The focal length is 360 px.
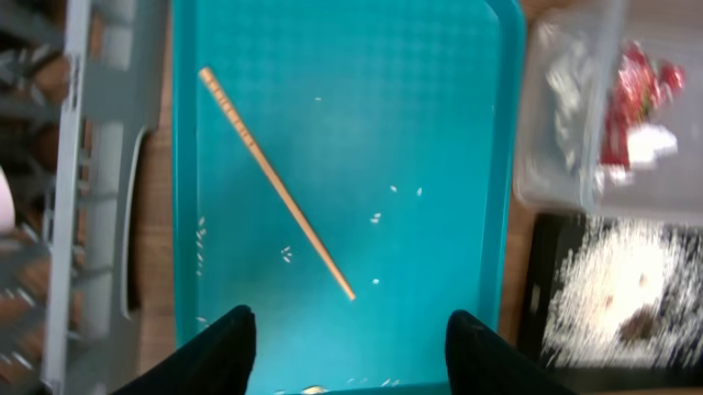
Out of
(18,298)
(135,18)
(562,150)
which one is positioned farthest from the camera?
(562,150)

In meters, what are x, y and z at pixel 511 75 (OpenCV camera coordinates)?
(0.150, -0.117, 0.336)

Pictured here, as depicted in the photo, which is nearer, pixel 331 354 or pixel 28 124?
pixel 28 124

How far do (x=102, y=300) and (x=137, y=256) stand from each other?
0.192 feet

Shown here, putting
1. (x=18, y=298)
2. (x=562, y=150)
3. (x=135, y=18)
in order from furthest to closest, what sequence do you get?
(x=562, y=150) > (x=18, y=298) > (x=135, y=18)

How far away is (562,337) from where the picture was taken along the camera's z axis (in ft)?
1.279

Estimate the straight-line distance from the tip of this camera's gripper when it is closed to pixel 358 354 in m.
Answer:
0.283

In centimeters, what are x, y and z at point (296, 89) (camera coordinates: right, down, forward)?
(-4.9, -9.4, 30.8)

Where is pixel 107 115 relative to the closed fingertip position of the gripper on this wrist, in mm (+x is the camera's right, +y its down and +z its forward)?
(-154, -86, 128)

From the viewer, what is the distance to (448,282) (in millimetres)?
358

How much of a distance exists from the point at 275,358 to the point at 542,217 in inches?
11.74

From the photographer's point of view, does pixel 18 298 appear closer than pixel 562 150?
Yes

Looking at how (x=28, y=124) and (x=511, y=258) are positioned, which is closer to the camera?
(x=28, y=124)

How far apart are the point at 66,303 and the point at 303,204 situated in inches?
7.01

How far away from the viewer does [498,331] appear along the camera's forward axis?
38.0 centimetres

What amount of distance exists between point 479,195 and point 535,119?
9.2cm

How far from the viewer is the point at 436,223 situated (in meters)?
0.348

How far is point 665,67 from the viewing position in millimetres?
327

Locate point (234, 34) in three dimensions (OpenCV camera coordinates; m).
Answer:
(-0.098, -0.136, 0.295)

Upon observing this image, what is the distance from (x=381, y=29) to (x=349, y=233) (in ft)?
0.609

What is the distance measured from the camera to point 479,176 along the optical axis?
0.350 meters

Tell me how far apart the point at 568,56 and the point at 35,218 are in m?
0.471

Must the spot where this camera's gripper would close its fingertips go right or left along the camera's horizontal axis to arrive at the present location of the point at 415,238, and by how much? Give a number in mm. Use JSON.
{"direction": "right", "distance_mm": 61}

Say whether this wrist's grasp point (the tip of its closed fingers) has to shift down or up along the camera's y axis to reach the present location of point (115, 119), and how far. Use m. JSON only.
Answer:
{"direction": "up", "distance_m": 0.086}

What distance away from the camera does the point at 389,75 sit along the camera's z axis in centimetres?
32.1

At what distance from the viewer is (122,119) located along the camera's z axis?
242mm

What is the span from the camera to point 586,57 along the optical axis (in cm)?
31.7
